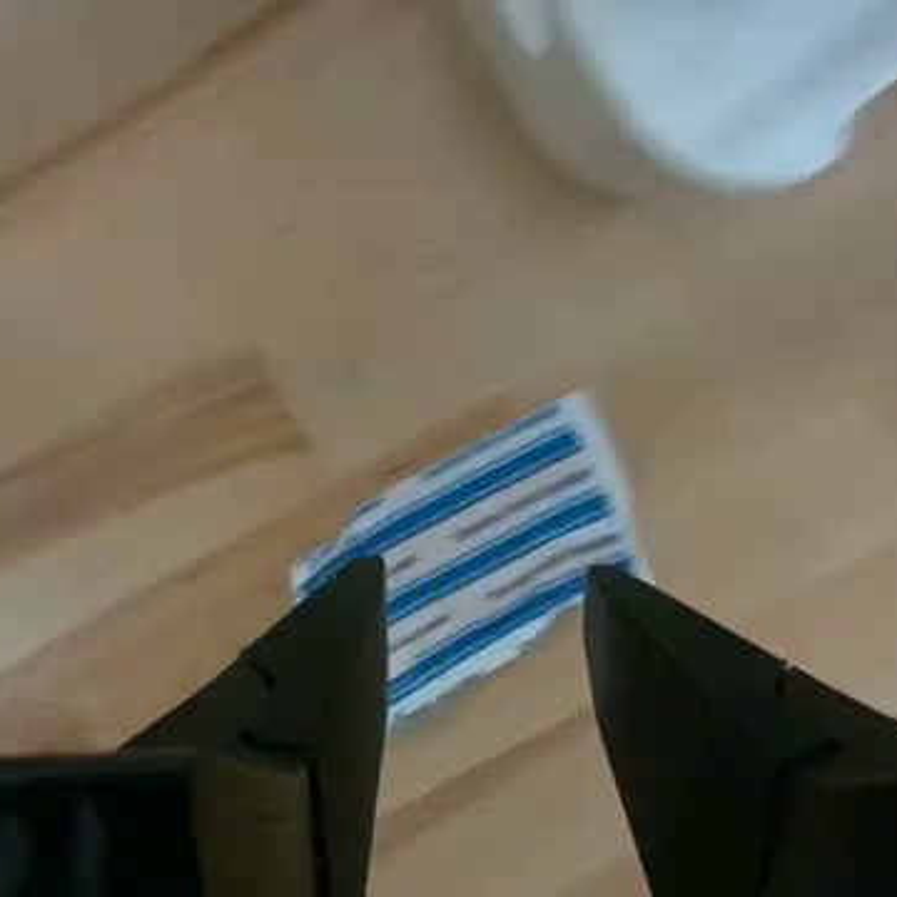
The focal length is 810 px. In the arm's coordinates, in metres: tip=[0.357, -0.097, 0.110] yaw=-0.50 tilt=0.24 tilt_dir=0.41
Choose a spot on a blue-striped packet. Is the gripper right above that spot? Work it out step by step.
Blue-striped packet: at (492, 531)
Where the gripper would land: (409, 473)
Offset right in the image: about 0.019 m
Offset up in the image: about -0.015 m
Image right, in the arm's axes = (cos(yaw), sin(yaw)) = (cos(-0.50), sin(-0.50)) = (0.878, -0.479)
Image up, in the arm's axes = (-sin(yaw), cos(yaw)) = (0.479, 0.878)
Move = offset right * image right + offset up * image up = 0.019 * (0.878, -0.479) + (-0.015) * (0.479, 0.878) = (0.009, -0.022) m
Target = tip + move = (0.357, -0.097) + (0.009, -0.022) = (0.366, -0.119) m
Distance to move = sqrt(0.009^2 + (-0.022)^2) = 0.024 m
Lined up (within 0.02 m)? 0.024 >= 0.02, so no
